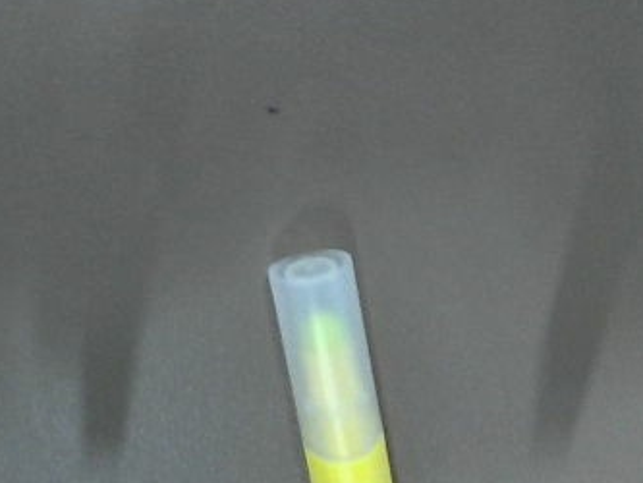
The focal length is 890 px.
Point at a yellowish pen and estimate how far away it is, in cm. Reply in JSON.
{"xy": [315, 283], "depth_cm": 16.4}
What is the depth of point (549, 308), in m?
0.17
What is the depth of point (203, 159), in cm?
16.7
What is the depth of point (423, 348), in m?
0.18
